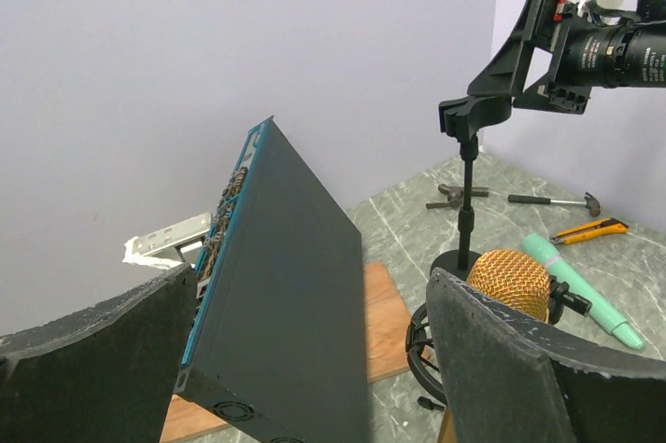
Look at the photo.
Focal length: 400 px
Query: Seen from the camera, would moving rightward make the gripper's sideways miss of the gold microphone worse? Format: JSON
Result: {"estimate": "no"}
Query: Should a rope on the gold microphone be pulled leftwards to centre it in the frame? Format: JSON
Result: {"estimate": "yes"}
